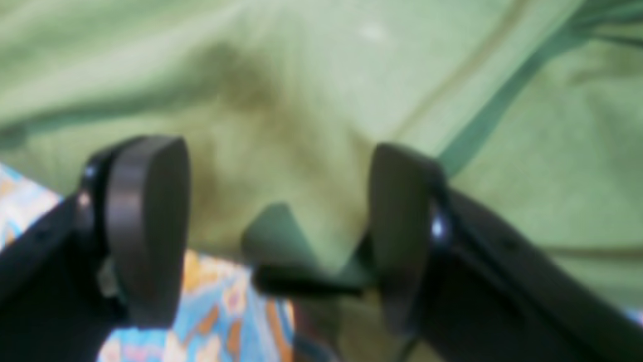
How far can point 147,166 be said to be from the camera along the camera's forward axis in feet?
0.278

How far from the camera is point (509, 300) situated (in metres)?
0.069

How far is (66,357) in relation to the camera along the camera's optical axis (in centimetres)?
7.3

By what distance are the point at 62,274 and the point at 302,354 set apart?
12.1 cm

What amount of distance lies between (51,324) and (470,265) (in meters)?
0.070

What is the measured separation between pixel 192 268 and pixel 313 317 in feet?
0.193

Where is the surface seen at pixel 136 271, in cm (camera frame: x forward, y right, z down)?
(8.3, -3.6, 1.7)

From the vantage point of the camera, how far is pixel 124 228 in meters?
0.080

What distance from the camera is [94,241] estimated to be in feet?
0.257

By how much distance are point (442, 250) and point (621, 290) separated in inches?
3.03

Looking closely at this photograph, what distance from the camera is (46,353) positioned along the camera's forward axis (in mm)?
68

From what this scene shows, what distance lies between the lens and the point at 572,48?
14.9 cm

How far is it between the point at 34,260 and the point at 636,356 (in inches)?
3.28

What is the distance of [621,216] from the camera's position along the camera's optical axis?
135mm

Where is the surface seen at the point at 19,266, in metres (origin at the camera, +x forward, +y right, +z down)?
(0.066, -0.048, 0.014)

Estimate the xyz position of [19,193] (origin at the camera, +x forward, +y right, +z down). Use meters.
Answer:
(0.234, -0.167, 0.007)

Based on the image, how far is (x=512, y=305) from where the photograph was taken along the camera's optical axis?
0.069m
